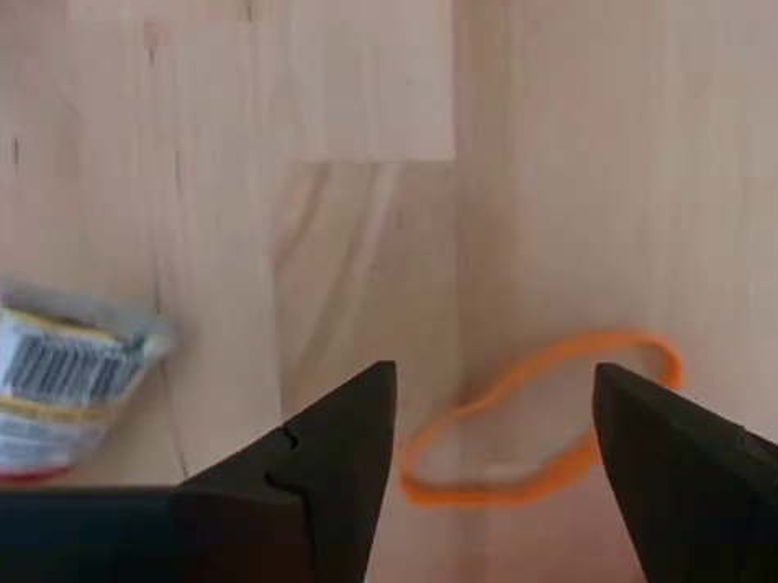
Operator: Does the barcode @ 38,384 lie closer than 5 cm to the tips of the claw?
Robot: no
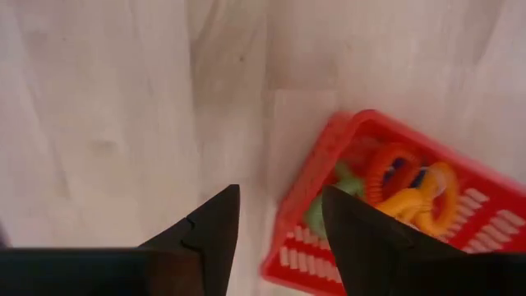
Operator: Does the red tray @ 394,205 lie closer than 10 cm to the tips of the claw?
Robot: yes
